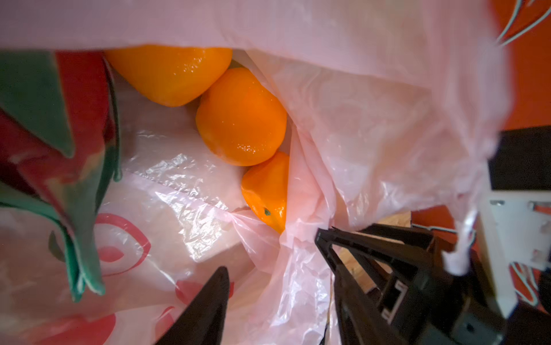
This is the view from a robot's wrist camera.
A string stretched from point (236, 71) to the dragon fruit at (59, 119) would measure 9.5 centimeters.
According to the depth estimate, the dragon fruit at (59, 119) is 8.0 centimeters from the camera.
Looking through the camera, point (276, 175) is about 16.3 centimeters away.
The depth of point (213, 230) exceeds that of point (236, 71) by 5.0 centimeters.
